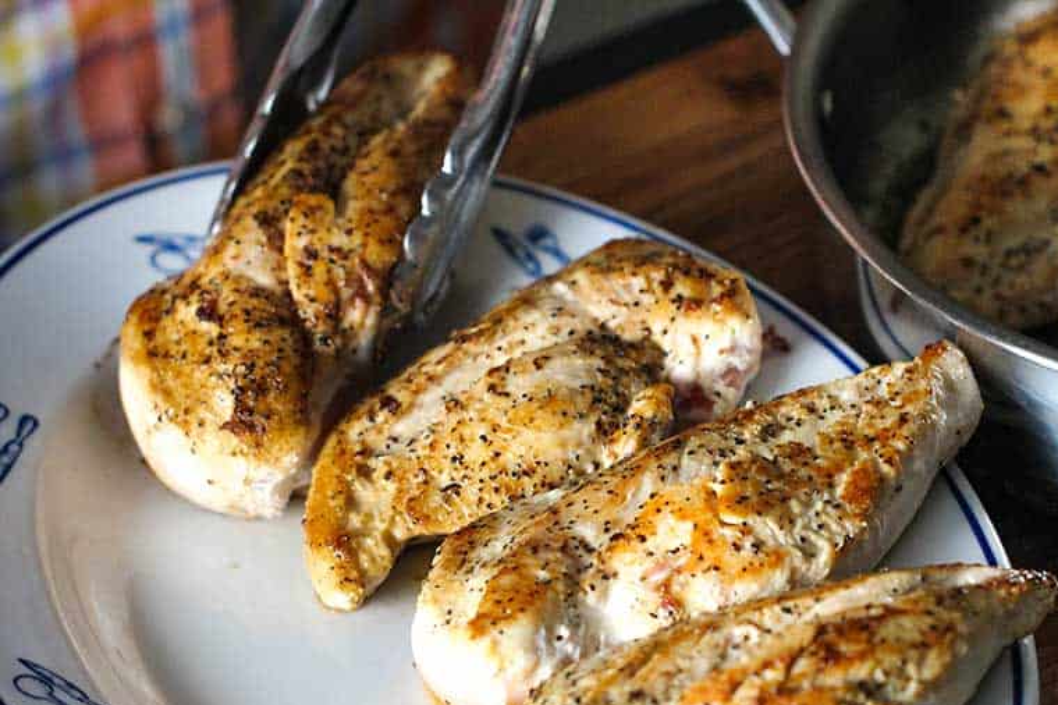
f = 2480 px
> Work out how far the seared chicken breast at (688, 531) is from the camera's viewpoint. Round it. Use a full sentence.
In this image, the depth of the seared chicken breast at (688, 531) is roughly 24 inches.
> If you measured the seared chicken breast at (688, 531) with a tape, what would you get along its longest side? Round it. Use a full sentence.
The overall length of the seared chicken breast at (688, 531) works out to 6 inches.
